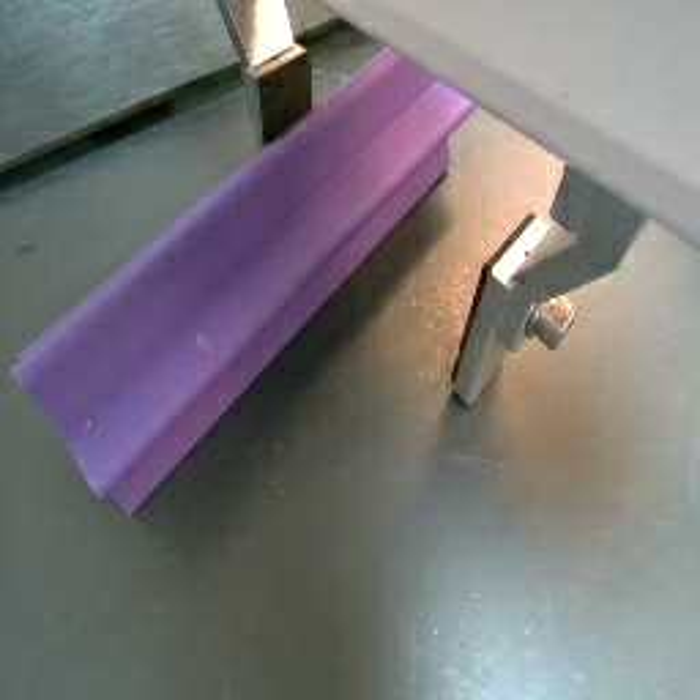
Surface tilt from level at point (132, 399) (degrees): 1 degree
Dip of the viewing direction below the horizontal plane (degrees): 54 degrees
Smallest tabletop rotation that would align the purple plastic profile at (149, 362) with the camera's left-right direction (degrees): 48 degrees
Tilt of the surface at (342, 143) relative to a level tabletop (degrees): 74 degrees
